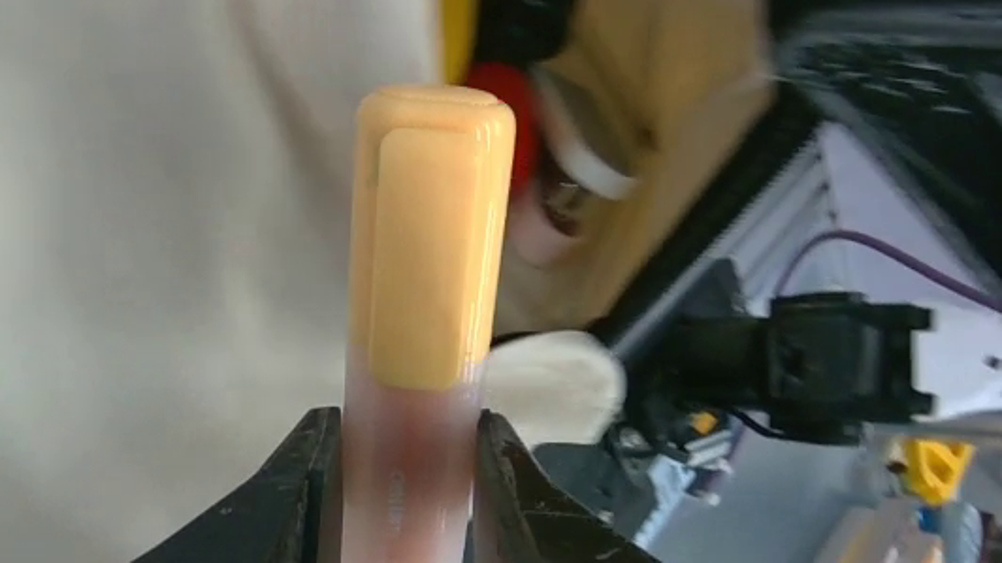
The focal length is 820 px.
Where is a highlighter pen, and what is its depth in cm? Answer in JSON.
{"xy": [434, 155], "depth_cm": 11.7}
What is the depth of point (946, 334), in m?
0.431
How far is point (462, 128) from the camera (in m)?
0.116
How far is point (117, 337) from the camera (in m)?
0.219
